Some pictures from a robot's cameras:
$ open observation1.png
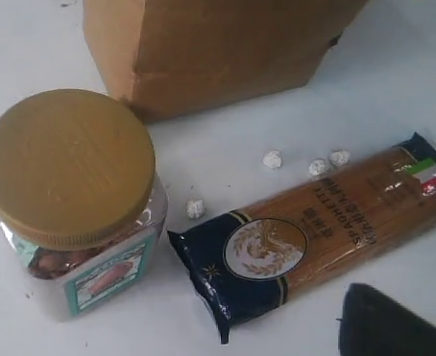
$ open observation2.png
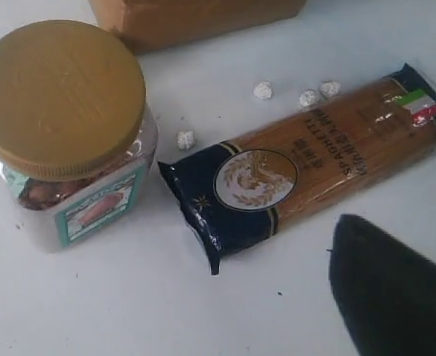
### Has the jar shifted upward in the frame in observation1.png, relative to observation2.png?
No.

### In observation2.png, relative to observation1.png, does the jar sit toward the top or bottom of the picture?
Top.

